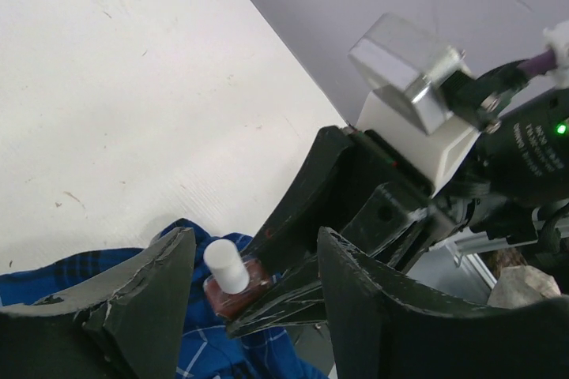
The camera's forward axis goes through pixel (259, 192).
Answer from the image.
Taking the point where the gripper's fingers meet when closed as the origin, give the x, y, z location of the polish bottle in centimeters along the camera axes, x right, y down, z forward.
(-0.8, 2.7, 2.5)
